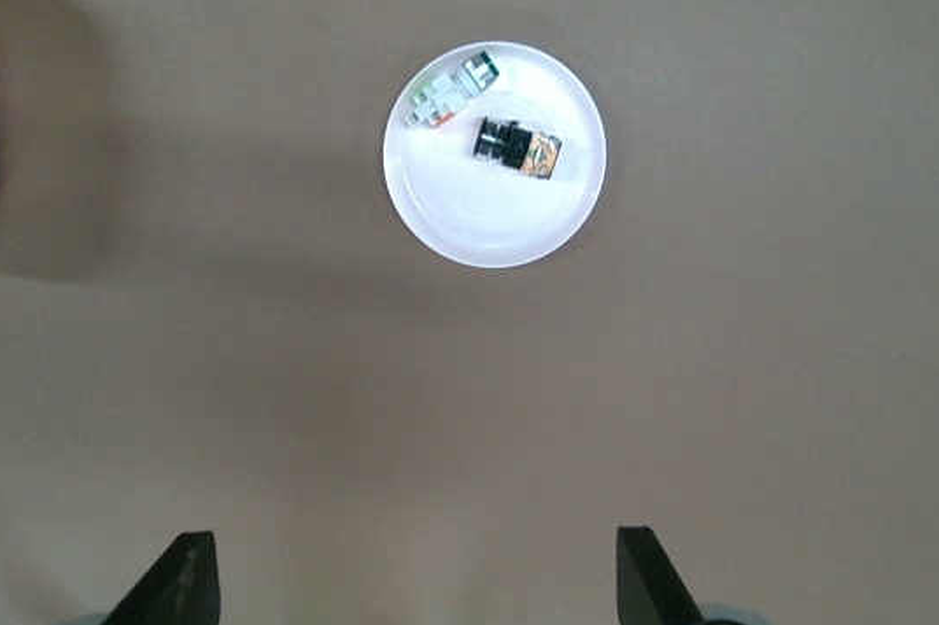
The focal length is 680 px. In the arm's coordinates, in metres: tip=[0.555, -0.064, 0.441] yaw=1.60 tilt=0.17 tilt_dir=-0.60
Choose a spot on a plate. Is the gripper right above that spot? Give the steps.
Plate: pixel (493, 233)
Spot straight below the gripper: (495, 234)
Offset right in the image ≈ -0.002 m
Offset up in the image ≈ 0.001 m
Image right, in the arm's axes = (cos(yaw), sin(yaw)) = (cos(1.60), sin(1.60)) = (-0.029, 1.000)
Image up, in the arm's axes = (-sin(yaw), cos(yaw)) = (-1.000, -0.029)
Move = offset right × image right + offset up × image up = -0.002 × (-0.029, 1.000) + 0.001 × (-1.000, -0.029) = (-0.001, -0.002) m
Goal = tip + move = (0.555, -0.064) + (-0.001, -0.002) = (0.554, -0.066) m
Length of the move = √((-0.001)² + (-0.002)²) = 0.002 m
Lined up (within 0.02 m)? 0.002 < 0.02, so yes
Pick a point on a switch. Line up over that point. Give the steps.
Switch: pixel (519, 146)
Spot straight below the gripper: (495, 234)
Offset right in the image ≈ 0.020 m
Offset up in the image ≈ 0.076 m
Image right, in the arm's axes = (cos(yaw), sin(yaw)) = (cos(1.60), sin(1.60)) = (-0.029, 1.000)
Image up, in the arm's axes = (-sin(yaw), cos(yaw)) = (-1.000, -0.029)
Move = offset right × image right + offset up × image up = 0.020 × (-0.029, 1.000) + 0.076 × (-1.000, -0.029) = (-0.077, 0.018) m
Goal = tip + move = (0.555, -0.064) + (-0.077, 0.018) = (0.478, -0.046) m
Length of the move = √((-0.077)² + 0.018²) = 0.079 m
Lined up before the move (within 0.02 m)? 0.079 ≥ 0.02, so no
